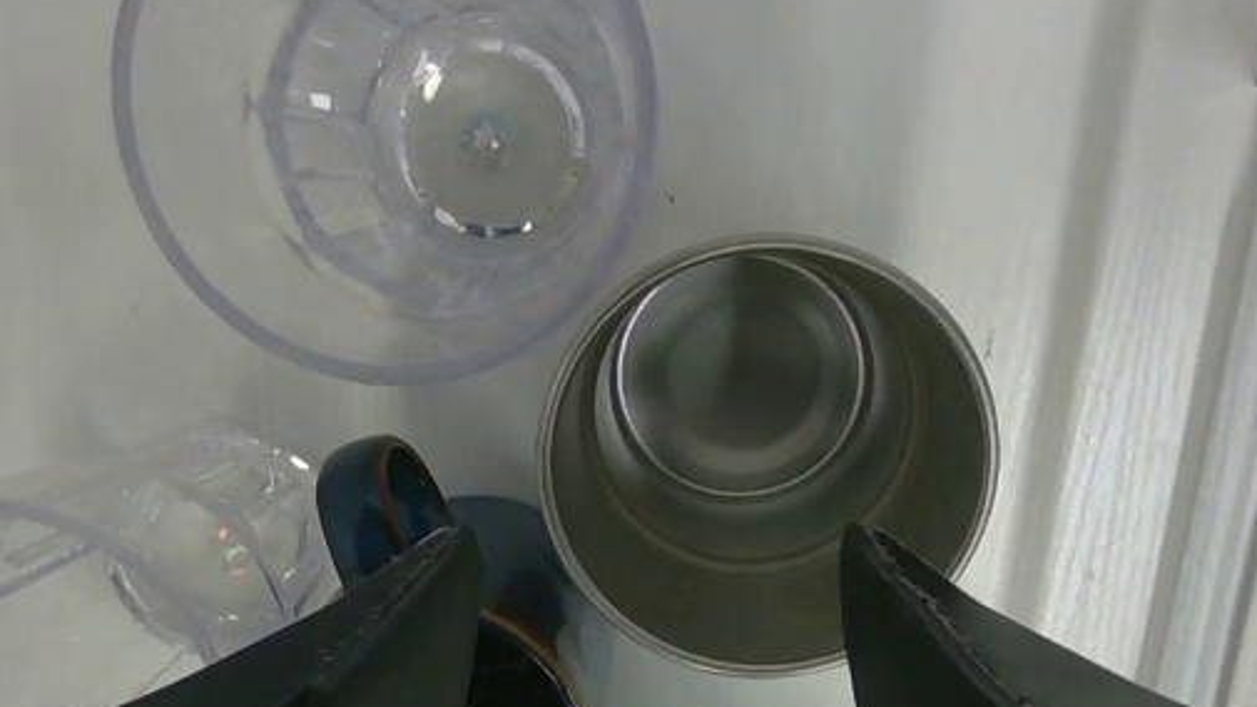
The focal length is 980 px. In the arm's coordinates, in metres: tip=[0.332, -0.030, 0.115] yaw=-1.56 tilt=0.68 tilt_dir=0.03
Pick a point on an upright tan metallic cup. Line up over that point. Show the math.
Upright tan metallic cup: pixel (767, 454)
Spot straight below the gripper: (666, 433)
Gap right in the image ≈ 0.025 m
Gap up in the image ≈ -0.005 m
Image right, in the arm's axes = (cos(yaw), sin(yaw)) = (cos(-1.56), sin(-1.56)) = (0.011, -1.000)
Image up, in the arm's axes = (-sin(yaw), cos(yaw)) = (1.000, 0.011)
Move = gap right · image right + gap up · image up = 0.025 · (0.011, -1.000) + (-0.005) · (1.000, 0.011) = (-0.005, -0.025) m
New position = tip + move = (0.332, -0.030) + (-0.005, -0.025) = (0.327, -0.055) m
Length of the move = √((-0.005)² + (-0.025)²) = 0.025 m
Lined up before the move (within 0.02 m)? 0.025 ≥ 0.02, so no
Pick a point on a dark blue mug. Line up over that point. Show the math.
Dark blue mug: pixel (511, 705)
Spot straight below the gripper: (666, 433)
Gap right in the image ≈ -0.029 m
Gap up in the image ≈ -0.043 m
Image right, in the arm's axes = (cos(yaw), sin(yaw)) = (cos(-1.56), sin(-1.56)) = (0.011, -1.000)
Image up, in the arm's axes = (-sin(yaw), cos(yaw)) = (1.000, 0.011)
Move = gap right · image right + gap up · image up = -0.029 · (0.011, -1.000) + (-0.043) · (1.000, 0.011) = (-0.043, 0.029) m
New position = tip + move = (0.332, -0.030) + (-0.043, 0.029) = (0.289, -0.001) m
Length of the move = √((-0.043)² + 0.029²) = 0.052 m
Lined up before the move (within 0.02 m)? 0.052 ≥ 0.02, so no
